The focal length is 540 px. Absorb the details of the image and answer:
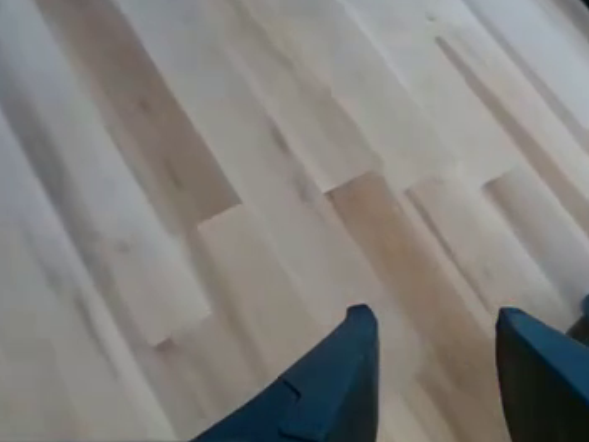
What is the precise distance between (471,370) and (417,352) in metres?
0.032

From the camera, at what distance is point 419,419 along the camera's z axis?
0.279 meters

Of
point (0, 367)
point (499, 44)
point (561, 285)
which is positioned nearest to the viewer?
point (0, 367)

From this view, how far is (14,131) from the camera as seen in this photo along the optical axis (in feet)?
1.107

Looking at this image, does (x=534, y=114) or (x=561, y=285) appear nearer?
(x=561, y=285)

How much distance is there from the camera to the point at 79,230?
31.6 cm

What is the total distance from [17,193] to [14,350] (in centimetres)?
8.6

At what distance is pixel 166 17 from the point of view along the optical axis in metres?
0.376

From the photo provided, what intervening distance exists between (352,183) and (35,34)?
21.2 centimetres

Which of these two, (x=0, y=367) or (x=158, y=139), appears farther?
(x=158, y=139)

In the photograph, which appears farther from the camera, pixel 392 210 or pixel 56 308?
pixel 392 210

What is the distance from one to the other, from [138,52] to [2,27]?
0.078 metres

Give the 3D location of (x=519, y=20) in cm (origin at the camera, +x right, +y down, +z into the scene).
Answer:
(17.2, -15.4, 39.5)

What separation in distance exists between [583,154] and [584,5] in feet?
0.471

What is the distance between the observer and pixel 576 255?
32.0 centimetres

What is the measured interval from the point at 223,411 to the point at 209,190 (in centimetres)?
12.4

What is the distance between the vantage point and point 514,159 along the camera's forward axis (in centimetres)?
34.6

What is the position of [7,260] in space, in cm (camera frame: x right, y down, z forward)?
(-14.4, 2.1, 30.7)

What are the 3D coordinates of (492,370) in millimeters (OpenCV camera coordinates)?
(112, 85, 290)

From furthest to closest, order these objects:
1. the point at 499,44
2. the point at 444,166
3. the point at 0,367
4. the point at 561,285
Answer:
1. the point at 499,44
2. the point at 444,166
3. the point at 561,285
4. the point at 0,367

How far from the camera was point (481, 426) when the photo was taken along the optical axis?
0.278m

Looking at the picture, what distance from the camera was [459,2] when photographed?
39.9 centimetres

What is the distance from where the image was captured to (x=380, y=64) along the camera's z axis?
0.371m
